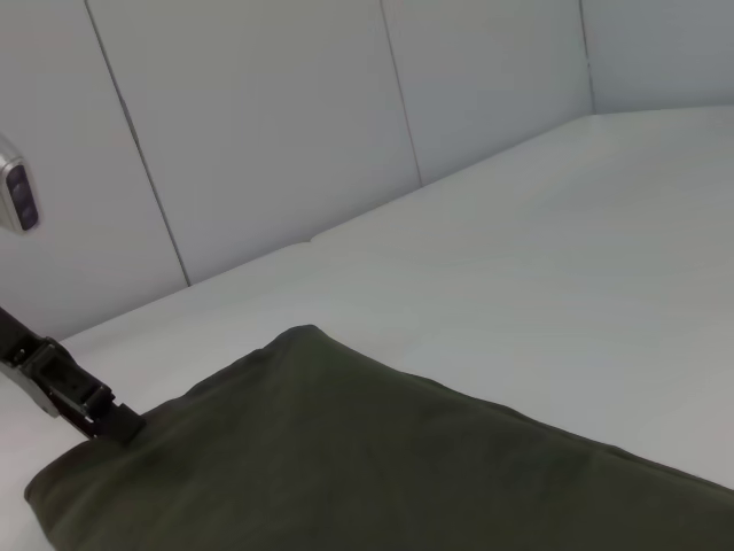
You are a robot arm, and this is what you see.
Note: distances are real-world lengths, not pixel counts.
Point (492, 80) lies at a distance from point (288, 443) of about seven hundred ninety-three millimetres.
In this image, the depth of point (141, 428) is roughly four hundred eighty-five millimetres.
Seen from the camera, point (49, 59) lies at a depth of seven hundred forty-one millimetres.
